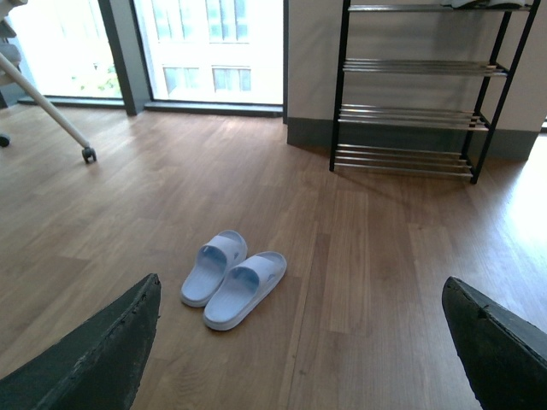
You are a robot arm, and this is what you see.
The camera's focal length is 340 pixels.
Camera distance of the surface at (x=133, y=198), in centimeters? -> I'd say 111.8 cm.
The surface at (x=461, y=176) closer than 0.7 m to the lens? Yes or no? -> No.
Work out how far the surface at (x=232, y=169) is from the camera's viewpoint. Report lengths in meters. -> Around 1.300 m.
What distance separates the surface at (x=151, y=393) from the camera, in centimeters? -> The surface at (x=151, y=393) sits about 58.6 cm away.
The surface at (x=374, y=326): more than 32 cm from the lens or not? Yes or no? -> Yes.
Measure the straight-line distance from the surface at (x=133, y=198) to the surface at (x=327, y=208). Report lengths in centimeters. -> Just about 63.2 cm.
